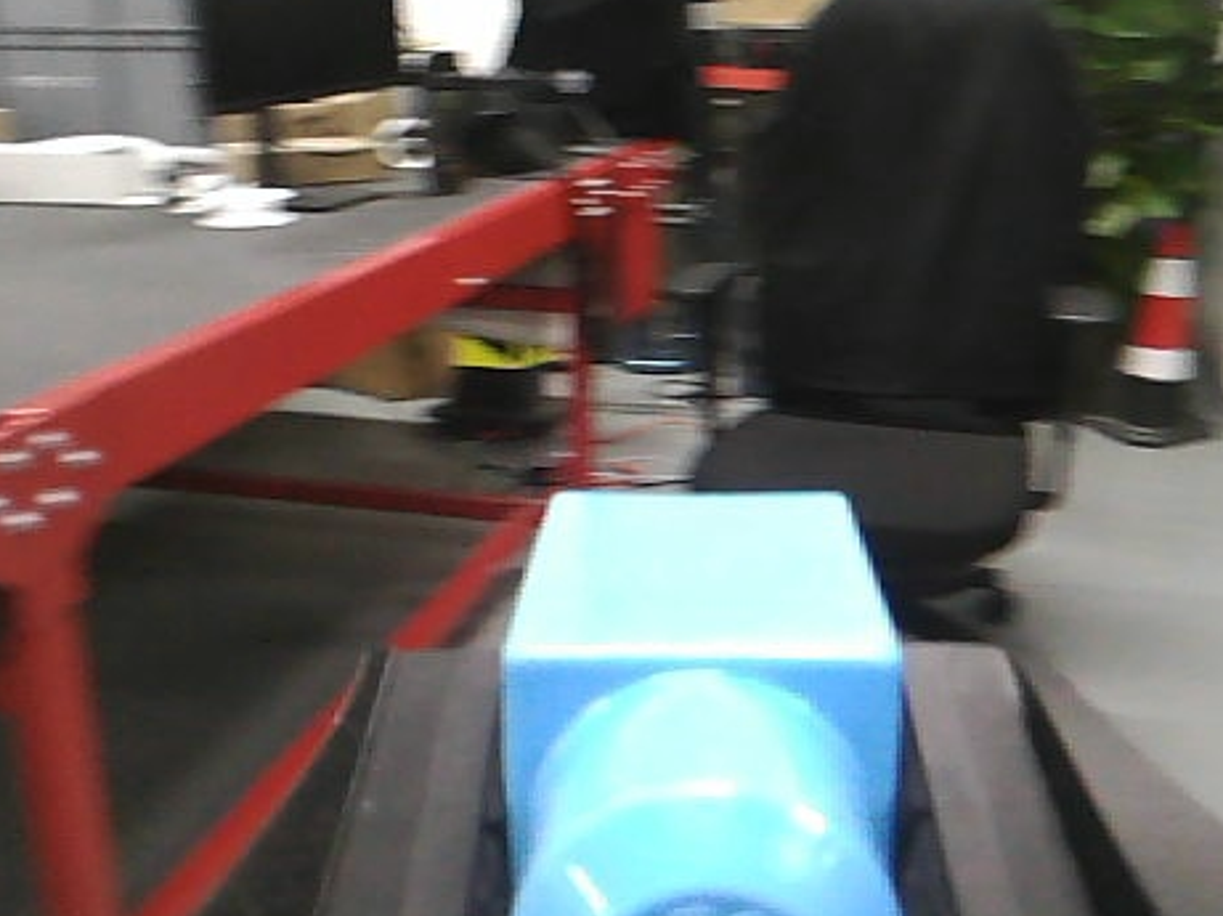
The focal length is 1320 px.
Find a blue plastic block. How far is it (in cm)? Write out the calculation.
Location: (701, 641)
Endpoints: (505, 779), (900, 774)
Size in the image = sqrt((900 - 505)^2 + (779 - 774)^2) = 395 px
Actual size: about 2.9 cm
Depth = focal length * actual size / size in the image = 1320 * 2.9 / 395 = 9.7 cm
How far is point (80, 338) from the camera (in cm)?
123.6
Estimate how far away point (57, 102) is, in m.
2.323
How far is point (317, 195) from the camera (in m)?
1.981
